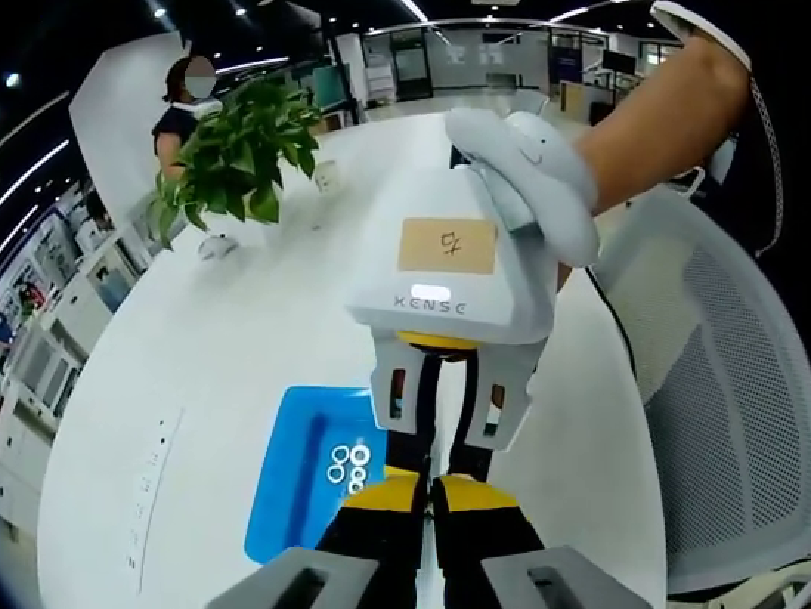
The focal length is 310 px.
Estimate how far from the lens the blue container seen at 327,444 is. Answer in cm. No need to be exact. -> around 29 cm
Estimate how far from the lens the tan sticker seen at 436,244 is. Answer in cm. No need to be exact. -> around 8 cm
